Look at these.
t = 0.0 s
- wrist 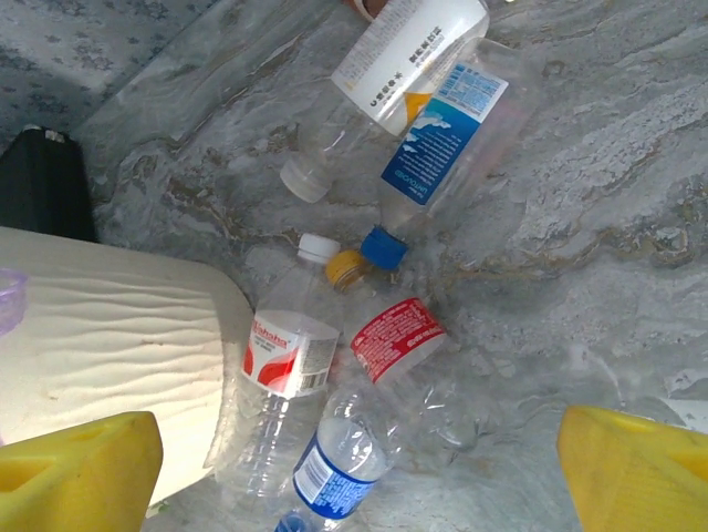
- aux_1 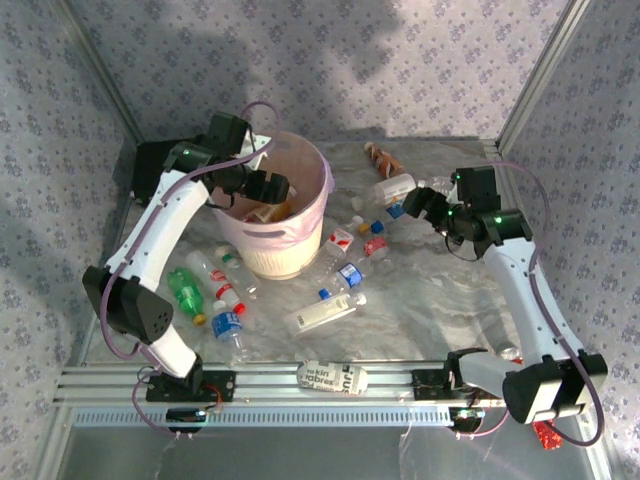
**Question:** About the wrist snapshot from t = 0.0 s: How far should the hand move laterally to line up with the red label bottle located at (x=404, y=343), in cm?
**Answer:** To be in line with the red label bottle located at (x=404, y=343), the fingertips should slide 3.0 centimetres to the right.

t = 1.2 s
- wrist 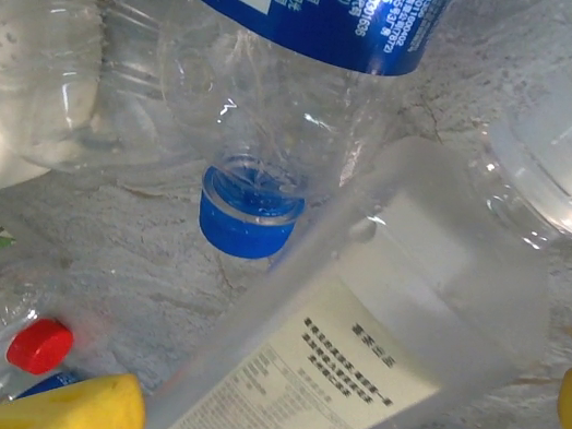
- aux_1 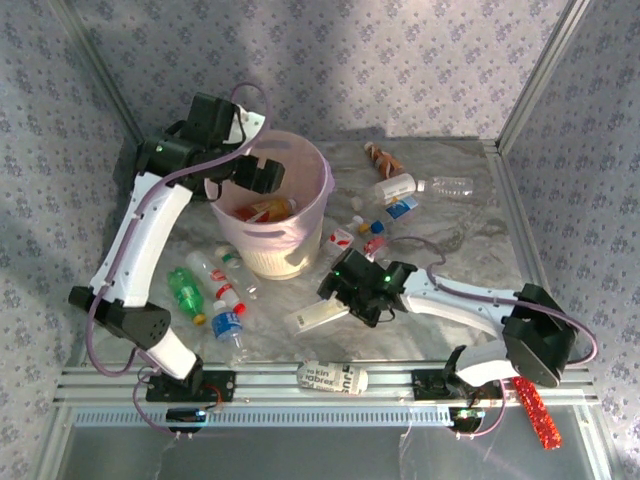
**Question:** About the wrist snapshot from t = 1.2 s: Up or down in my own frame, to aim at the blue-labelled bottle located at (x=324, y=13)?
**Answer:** In the gripper's camera frame, the direction toward the blue-labelled bottle located at (x=324, y=13) is up.

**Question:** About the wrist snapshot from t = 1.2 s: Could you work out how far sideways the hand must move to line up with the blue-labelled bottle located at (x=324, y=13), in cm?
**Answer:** Laterally, the blue-labelled bottle located at (x=324, y=13) lies away from the gripper tips by 0.5 centimetres to the left.

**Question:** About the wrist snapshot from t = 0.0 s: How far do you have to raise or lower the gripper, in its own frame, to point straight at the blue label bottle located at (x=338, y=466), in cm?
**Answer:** In the end effector frame, the vertical misalignment between the approach axis and the blue label bottle located at (x=338, y=466) is 18.0 centimetres down.

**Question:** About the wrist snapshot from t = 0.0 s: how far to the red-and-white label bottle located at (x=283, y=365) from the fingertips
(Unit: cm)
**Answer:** From the end effector fingertips to the red-and-white label bottle located at (x=283, y=365) it is 23.5 centimetres.

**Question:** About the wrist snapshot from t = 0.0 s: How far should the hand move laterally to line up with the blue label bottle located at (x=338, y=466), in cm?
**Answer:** Lining my fingers up with the blue label bottle located at (x=338, y=466) takes a sideways move of 1.3 centimetres to the left.

